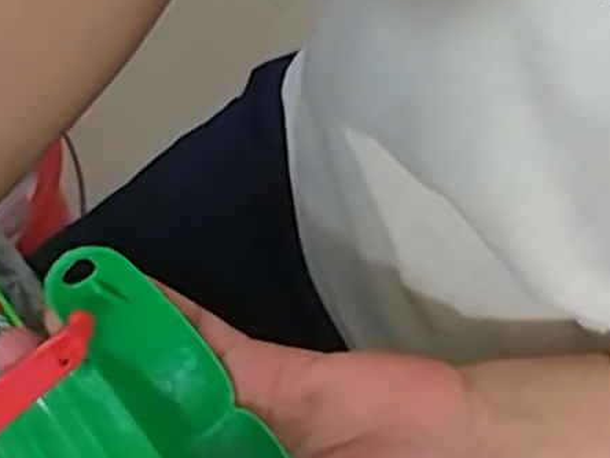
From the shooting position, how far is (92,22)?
0.294m

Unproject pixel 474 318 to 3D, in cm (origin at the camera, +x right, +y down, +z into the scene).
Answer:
(6.4, 3.4, 31.8)

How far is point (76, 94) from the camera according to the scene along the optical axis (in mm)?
297

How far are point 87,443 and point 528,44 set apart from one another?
16.3cm

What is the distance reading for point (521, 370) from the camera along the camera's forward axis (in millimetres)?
276

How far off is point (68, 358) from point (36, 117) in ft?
0.292

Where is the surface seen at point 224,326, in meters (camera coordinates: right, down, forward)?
(-0.026, 0.032, 0.274)

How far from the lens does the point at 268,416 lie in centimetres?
26.4

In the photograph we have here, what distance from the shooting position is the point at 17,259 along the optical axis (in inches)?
14.17

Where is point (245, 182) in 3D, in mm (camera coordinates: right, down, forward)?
(-35, -27, 498)

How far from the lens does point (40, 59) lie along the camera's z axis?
28.2cm

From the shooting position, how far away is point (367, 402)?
257 millimetres

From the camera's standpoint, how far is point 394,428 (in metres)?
0.251

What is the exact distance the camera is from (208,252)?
19.34 inches
